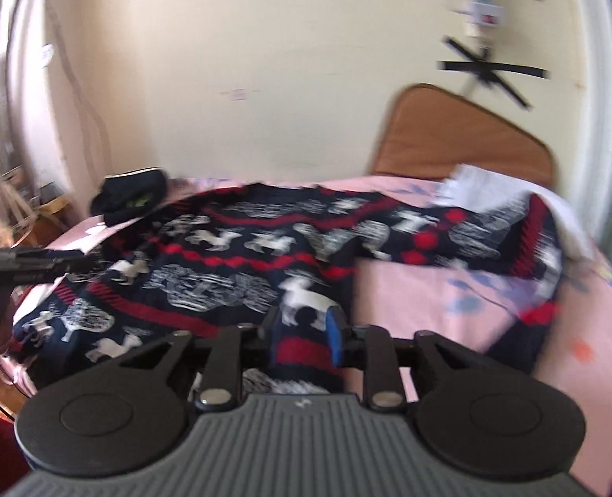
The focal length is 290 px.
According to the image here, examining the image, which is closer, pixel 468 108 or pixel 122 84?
pixel 468 108

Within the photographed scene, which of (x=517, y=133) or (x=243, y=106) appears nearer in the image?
(x=517, y=133)

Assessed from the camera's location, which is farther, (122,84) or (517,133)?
(122,84)

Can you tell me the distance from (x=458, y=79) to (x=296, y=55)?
0.252 meters

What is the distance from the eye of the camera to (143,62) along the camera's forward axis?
0.507 meters

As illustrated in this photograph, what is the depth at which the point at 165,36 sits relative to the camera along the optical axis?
1.467 feet

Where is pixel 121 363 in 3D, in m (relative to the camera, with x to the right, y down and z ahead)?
(-0.051, 0.032, 0.064)

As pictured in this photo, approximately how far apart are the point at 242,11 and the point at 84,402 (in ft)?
1.836

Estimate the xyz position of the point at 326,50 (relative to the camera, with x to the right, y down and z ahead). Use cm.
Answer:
(3.2, -30.4, 37.2)

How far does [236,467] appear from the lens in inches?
1.46

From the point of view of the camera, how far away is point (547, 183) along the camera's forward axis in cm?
32.4

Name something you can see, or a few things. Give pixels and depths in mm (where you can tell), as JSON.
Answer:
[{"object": "white cloth", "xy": [483, 189]}, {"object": "dark folded garment", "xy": [130, 199], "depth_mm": 555}, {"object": "spread sweater", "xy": [229, 263]}]

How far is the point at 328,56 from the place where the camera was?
14.82 inches

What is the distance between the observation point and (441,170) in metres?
0.391

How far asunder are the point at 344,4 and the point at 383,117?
196 mm

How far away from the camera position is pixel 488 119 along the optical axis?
0.326m

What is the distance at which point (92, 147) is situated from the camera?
2.472ft

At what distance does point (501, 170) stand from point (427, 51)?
0.205 m
